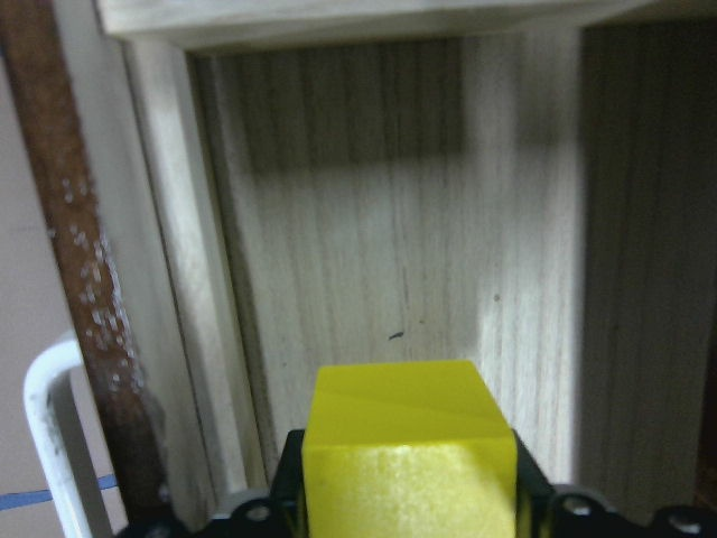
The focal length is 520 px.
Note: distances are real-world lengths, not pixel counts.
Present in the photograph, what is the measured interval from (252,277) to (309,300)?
0.066 feet

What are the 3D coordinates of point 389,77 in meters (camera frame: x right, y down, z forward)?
(0.008, -0.058, 0.156)

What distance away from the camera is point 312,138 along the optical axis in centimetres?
15.7

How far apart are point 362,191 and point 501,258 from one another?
2.14 inches

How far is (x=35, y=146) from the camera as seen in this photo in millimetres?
89

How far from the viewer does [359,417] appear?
0.14 meters

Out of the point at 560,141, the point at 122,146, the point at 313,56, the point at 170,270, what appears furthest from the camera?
the point at 560,141

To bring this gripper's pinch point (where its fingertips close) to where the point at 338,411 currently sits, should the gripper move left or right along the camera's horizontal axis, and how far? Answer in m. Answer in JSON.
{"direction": "left", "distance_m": 0.019}

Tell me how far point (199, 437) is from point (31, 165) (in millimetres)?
82

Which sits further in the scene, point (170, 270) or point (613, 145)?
point (613, 145)

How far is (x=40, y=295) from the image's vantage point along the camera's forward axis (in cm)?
27.1

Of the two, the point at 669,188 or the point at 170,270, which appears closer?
the point at 170,270

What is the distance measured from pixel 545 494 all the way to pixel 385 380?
0.178 feet

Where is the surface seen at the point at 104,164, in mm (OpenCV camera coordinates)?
(-48, -20, 97)

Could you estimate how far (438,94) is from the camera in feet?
0.53

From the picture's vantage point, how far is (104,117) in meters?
0.10

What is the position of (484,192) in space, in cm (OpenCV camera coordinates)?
(4.1, -2.6, 17.2)

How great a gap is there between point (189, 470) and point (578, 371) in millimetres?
143

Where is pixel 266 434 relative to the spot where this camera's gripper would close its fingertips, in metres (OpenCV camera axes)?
(-0.046, 0.000, 0.023)

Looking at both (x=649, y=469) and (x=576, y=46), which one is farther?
(x=649, y=469)

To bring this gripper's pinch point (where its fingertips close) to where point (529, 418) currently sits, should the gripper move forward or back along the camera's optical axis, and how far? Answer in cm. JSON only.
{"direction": "forward", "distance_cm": 4.0}

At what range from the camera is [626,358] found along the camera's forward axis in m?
0.20

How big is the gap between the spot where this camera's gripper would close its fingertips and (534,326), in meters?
0.07

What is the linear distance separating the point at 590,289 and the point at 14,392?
29.5cm

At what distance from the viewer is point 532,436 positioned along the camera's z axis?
0.20 metres

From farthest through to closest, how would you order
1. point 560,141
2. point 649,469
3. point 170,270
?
point 649,469 → point 560,141 → point 170,270

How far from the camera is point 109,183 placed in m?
0.10
